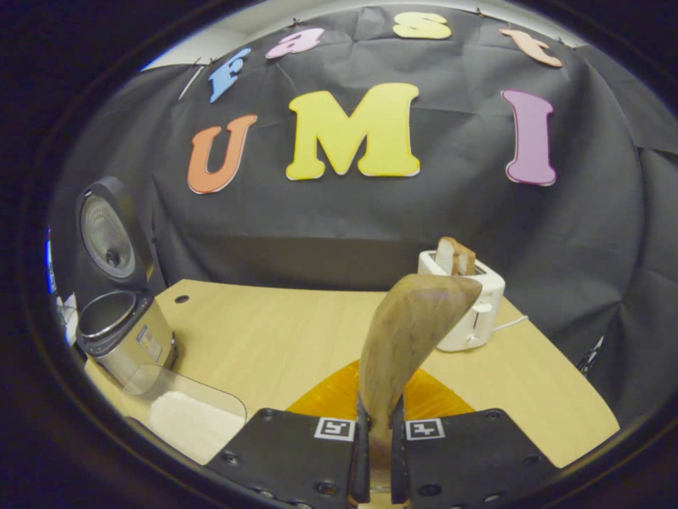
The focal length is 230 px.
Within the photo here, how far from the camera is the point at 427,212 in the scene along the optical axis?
1.664ft

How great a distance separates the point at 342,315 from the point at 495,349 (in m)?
0.351

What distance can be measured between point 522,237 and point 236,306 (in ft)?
2.592

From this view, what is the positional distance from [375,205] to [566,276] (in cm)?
58.4

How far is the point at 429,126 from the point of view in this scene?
43.5 centimetres

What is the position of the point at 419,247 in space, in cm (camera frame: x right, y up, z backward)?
(19.5, 2.2, -54.6)

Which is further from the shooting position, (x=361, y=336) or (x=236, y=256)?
(x=236, y=256)

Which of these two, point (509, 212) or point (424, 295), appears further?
point (509, 212)

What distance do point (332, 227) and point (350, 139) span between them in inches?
10.35

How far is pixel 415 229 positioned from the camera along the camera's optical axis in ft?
1.743

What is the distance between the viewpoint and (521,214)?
42.9cm

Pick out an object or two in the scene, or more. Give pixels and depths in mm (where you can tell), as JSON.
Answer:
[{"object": "toaster", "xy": [486, 322], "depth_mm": 322}, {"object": "spoon", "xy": [412, 332], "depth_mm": 70}, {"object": "cooker", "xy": [119, 332]}]

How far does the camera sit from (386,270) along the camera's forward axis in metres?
0.603

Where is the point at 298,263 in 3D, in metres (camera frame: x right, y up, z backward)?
(-0.117, -0.026, -0.663)

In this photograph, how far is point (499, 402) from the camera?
0.216m

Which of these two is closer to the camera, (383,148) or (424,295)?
(424,295)

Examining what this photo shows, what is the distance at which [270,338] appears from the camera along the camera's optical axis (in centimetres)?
45.2

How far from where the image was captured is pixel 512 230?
45.6cm
